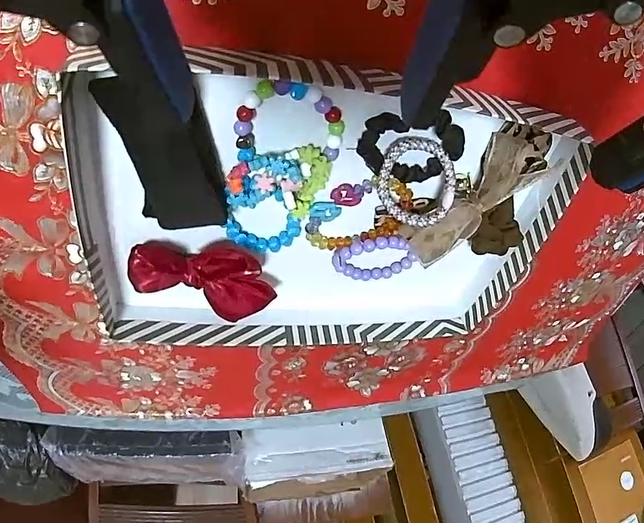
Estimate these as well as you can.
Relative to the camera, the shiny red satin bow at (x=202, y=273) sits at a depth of 28.5 cm.
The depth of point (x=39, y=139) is 20.5 cm.
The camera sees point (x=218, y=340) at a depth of 33.3 cm.
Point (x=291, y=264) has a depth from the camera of 32.8 cm.
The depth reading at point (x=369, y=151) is 24.7 cm.
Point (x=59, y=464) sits 56.5 cm from the camera.
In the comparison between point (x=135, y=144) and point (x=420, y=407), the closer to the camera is point (x=135, y=144).
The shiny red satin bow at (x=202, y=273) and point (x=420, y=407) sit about 52.8 cm from each other.
